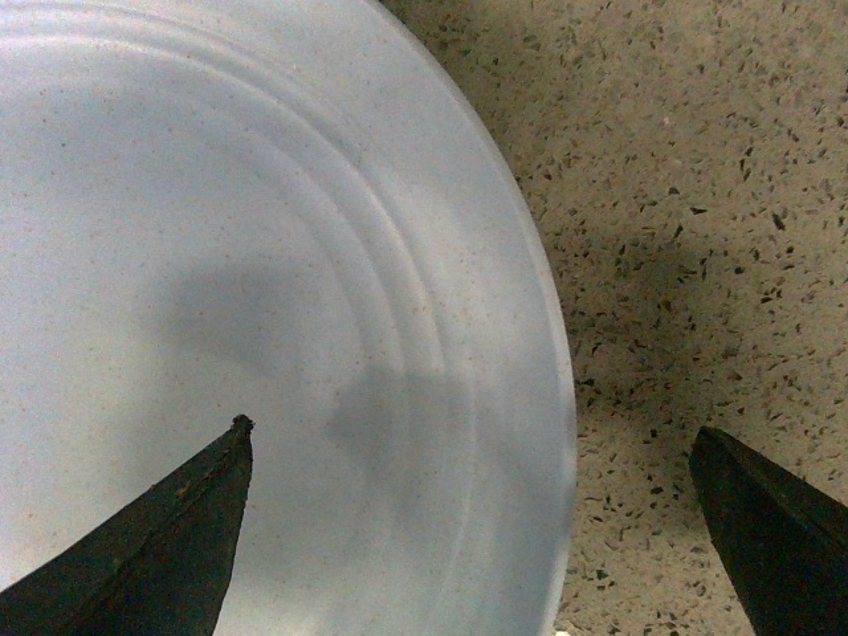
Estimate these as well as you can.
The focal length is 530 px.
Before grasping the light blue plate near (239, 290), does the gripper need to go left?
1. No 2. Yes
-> 2
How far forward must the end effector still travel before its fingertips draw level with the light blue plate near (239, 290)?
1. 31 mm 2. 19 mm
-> 1
